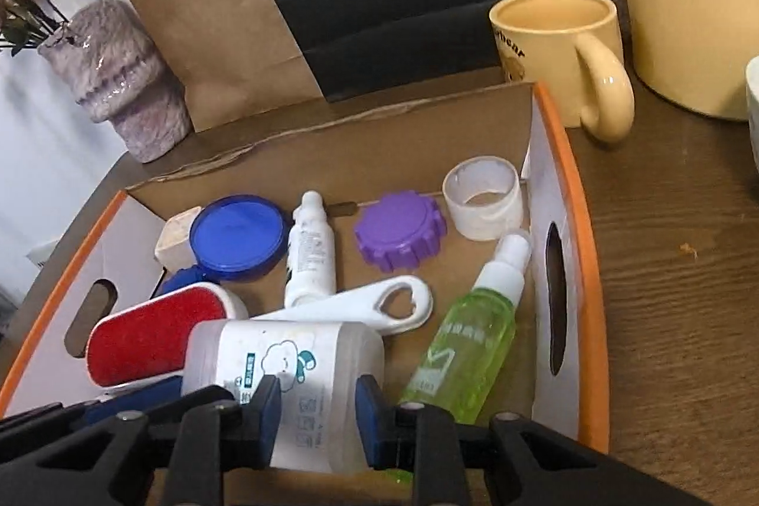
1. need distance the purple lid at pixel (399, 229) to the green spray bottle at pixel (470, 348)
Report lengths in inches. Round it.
About 4 in, straight-line.
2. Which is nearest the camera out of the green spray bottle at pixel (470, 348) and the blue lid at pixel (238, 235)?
The green spray bottle, by the look of it.
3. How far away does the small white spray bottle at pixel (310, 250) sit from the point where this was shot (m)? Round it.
0.25 m, roughly.
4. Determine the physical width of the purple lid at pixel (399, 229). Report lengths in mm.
Just about 52 mm.
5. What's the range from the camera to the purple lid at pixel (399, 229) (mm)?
About 242 mm.
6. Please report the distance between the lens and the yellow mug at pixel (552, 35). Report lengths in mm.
Roughly 207 mm from the viewpoint.
